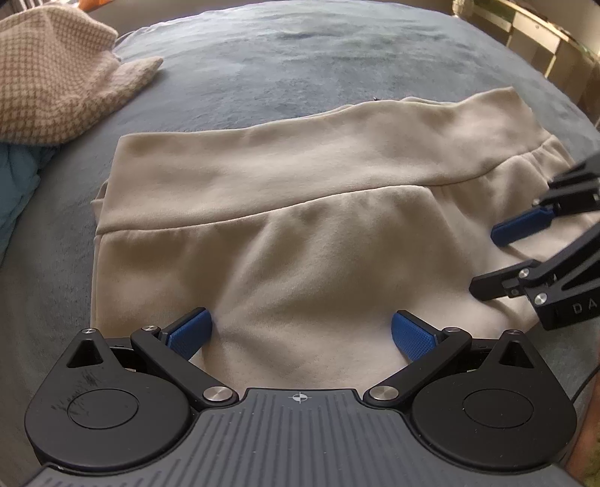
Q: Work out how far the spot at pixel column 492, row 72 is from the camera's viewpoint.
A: 36.6 cm
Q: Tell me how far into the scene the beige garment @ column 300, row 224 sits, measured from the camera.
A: 16.0 cm
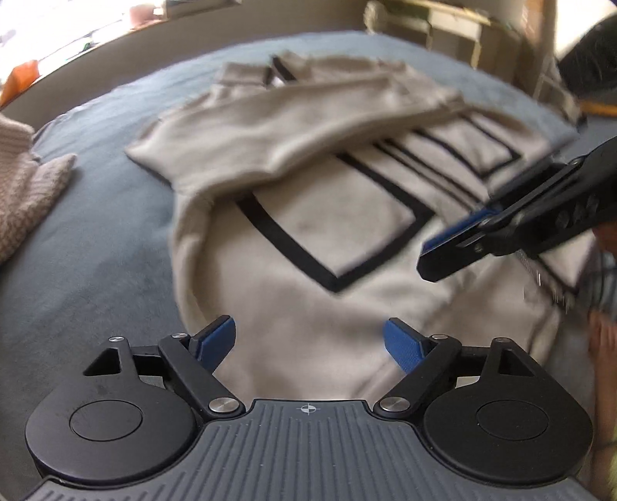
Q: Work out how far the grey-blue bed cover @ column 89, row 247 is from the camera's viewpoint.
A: 21.3 cm
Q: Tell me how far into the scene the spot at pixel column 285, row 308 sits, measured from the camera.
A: 17.5 cm
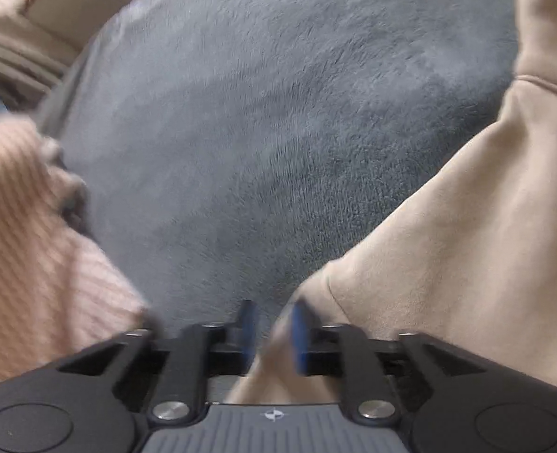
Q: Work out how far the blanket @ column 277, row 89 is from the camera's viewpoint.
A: 21.2 cm
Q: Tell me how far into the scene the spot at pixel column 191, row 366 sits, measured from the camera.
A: 7.3 cm
